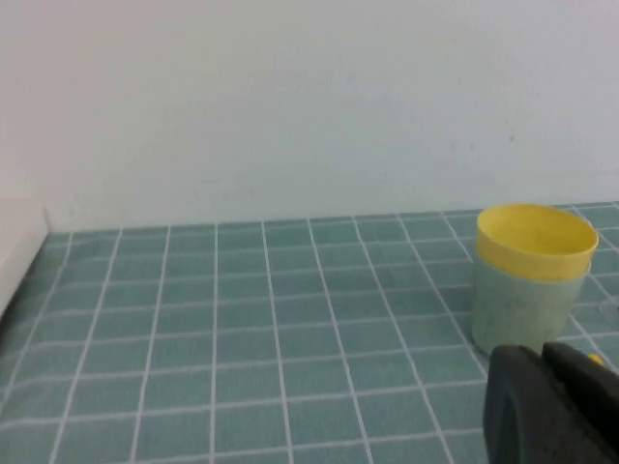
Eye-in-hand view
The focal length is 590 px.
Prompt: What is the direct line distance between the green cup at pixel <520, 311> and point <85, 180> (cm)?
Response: 44.5 centimetres

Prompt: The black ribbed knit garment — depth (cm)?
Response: Not visible

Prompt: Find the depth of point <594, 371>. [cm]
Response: 10.0 centimetres

